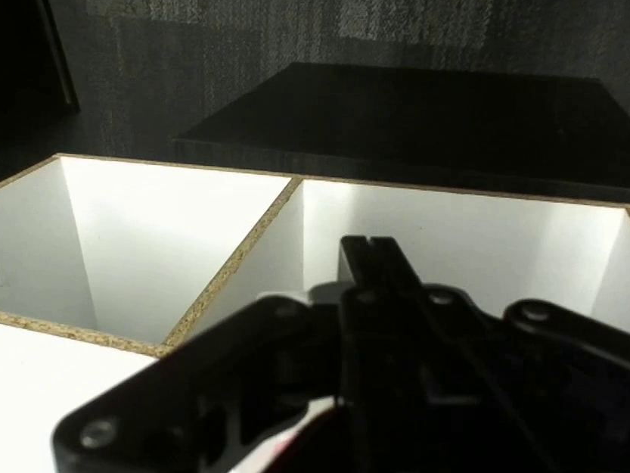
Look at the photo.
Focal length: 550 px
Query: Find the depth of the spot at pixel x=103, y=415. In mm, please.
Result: ~85 millimetres
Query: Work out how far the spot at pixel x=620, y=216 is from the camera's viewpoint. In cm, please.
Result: ~51 centimetres
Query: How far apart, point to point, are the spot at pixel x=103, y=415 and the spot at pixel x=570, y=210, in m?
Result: ~0.51 metres
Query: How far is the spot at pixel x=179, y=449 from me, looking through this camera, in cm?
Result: ~8 centimetres
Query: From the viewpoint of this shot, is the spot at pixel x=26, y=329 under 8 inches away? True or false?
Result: false
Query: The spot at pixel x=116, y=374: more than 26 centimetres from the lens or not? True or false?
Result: true
